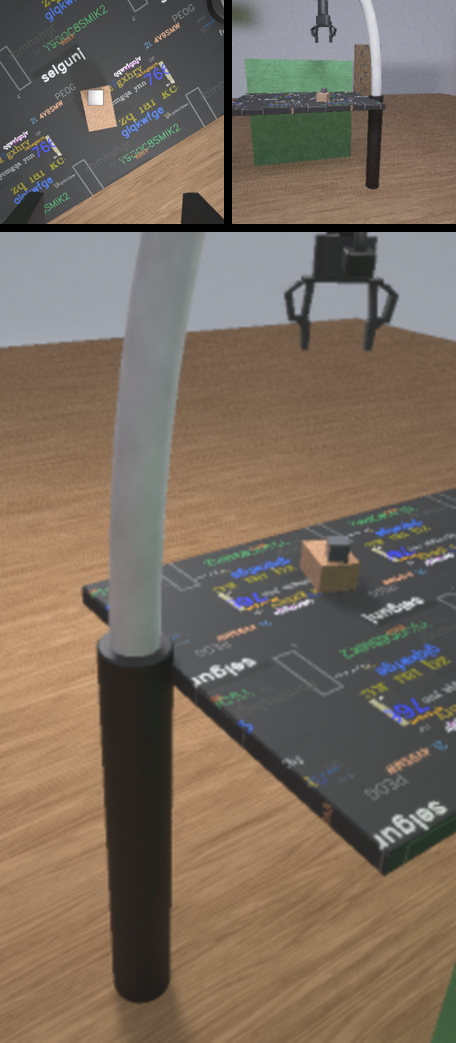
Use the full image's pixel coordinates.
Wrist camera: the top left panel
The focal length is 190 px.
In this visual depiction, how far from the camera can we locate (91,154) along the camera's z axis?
1.352 feet

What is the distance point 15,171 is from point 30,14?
1.109 ft

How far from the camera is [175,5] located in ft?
1.255

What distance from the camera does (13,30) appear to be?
1.246ft

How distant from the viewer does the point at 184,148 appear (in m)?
1.043

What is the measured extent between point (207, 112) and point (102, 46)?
262 mm

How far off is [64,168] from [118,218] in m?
0.835

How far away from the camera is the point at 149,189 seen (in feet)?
3.492

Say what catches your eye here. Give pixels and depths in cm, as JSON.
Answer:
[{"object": "box", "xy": [99, 113], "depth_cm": 36.0}, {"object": "block", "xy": [95, 97], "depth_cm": 32.8}]

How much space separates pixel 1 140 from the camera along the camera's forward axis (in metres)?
0.404

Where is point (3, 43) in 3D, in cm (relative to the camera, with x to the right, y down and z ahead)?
(-22.7, -14.1, 38.2)

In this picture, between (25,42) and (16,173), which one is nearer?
(25,42)

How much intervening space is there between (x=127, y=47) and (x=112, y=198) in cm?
92.1

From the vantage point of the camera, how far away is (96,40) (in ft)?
1.267

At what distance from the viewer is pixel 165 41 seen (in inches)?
15.35

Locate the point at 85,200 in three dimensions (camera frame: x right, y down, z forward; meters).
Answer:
(-0.151, 0.507, 1.063)
